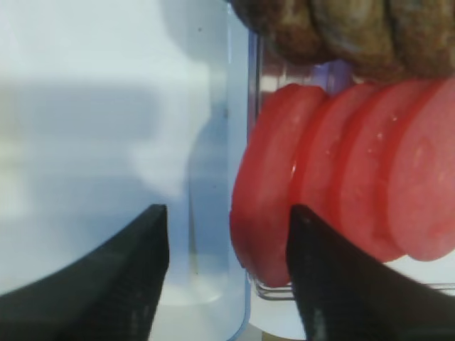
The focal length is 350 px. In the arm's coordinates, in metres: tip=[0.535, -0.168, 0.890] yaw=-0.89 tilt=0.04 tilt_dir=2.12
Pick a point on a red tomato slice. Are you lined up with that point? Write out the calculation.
Red tomato slice: pixel (259, 211)
Going straight down, the gripper lands at: (228, 230)
Error right in the image ≈ 0.011 m
Error up in the image ≈ 0.012 m
Image right, in the arm's axes = (cos(yaw), sin(yaw)) = (cos(-0.89), sin(-0.89)) = (0.629, -0.777)
Image up, in the arm's axes = (-sin(yaw), cos(yaw)) = (0.777, 0.629)
Move = error right × image right + error up × image up = 0.011 × (0.629, -0.777) + 0.012 × (0.777, 0.629) = (0.016, -0.001) m
New position = tip + move = (0.535, -0.168) + (0.016, -0.001) = (0.551, -0.169) m
Length of the move = √(0.016² + (-0.001)²) = 0.016 m
Lined up (within 0.02 m)? 0.016 < 0.02, so yes
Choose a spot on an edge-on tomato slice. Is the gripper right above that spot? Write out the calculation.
Edge-on tomato slice: pixel (416, 187)
Going straight down, the gripper lands at: (228, 230)
Error right in the image ≈ 0.075 m
Error up in the image ≈ 0.006 m
Image right, in the arm's axes = (cos(yaw), sin(yaw)) = (cos(-0.89), sin(-0.89)) = (0.629, -0.777)
Image up, in the arm's axes = (-sin(yaw), cos(yaw)) = (0.777, 0.629)
Move = error right × image right + error up × image up = 0.075 × (0.629, -0.777) + 0.006 × (0.777, 0.629) = (0.052, -0.055) m
New position = tip + move = (0.535, -0.168) + (0.052, -0.055) = (0.587, -0.223) m
Length of the move = √(0.052² + (-0.055)²) = 0.076 m
Lined up (within 0.02 m)? 0.076 ≥ 0.02, so no
